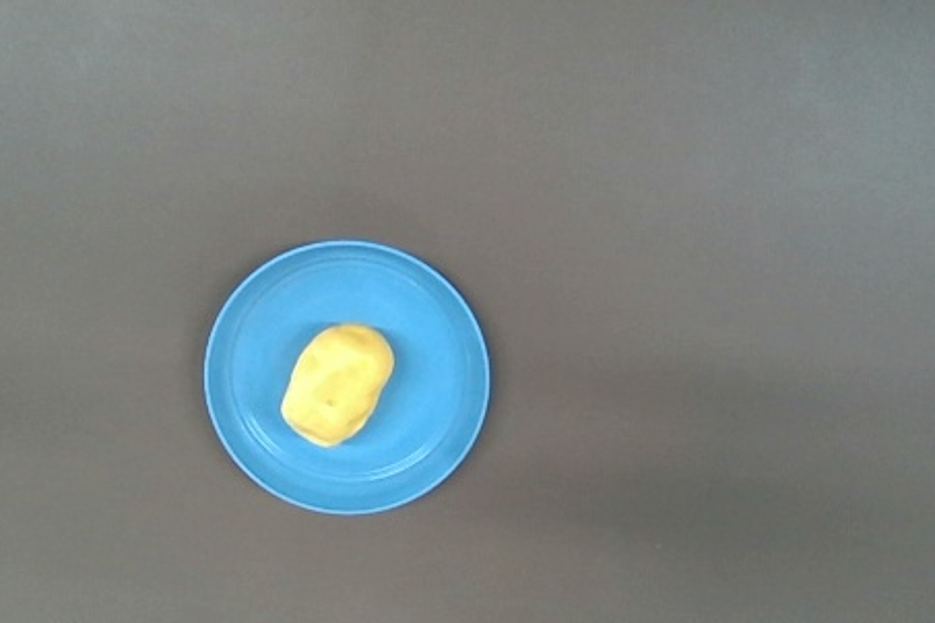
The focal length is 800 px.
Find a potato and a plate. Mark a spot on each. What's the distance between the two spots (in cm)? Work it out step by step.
Potato: at (345, 366), depth ≈ 53.0 cm
Plate: at (420, 436), depth ≈ 58.5 cm
Offset across the image ≈ 7.2 cm
Depth offset = 58.5 - 53.0 = 5.5 cm
Distance = sqrt(offset across the image^2 + depth offset^2) = sqrt(7.2^2 + 5.5^2) = 9.1 cm
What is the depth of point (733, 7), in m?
0.517
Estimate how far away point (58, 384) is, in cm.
58.7
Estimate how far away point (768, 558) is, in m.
0.612
